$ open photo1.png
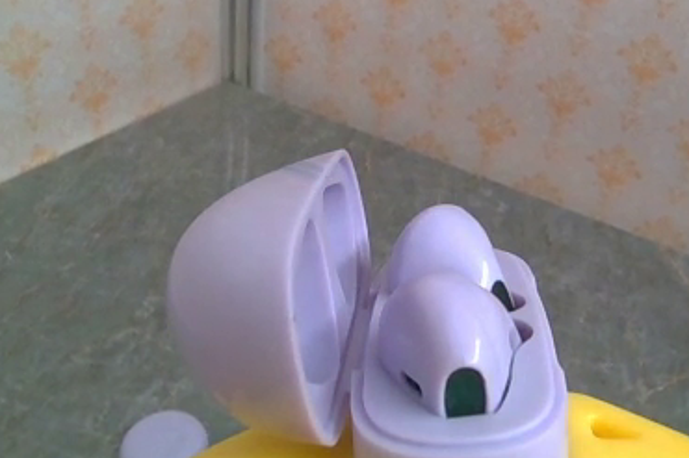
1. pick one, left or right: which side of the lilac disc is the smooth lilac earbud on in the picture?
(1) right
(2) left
1
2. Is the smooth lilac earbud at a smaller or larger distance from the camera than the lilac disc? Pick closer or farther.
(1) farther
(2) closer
2
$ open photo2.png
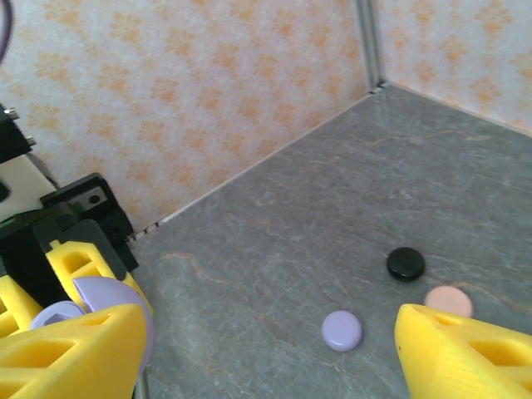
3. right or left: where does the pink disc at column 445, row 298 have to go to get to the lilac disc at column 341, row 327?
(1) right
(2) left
2
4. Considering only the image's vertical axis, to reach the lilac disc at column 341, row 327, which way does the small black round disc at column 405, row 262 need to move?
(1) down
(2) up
1
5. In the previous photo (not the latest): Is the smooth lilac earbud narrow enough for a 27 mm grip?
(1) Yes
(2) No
1
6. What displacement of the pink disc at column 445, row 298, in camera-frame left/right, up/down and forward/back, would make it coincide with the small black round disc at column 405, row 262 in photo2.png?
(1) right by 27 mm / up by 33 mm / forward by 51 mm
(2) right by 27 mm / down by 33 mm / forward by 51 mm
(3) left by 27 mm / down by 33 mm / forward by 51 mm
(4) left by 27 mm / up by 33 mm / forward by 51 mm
4
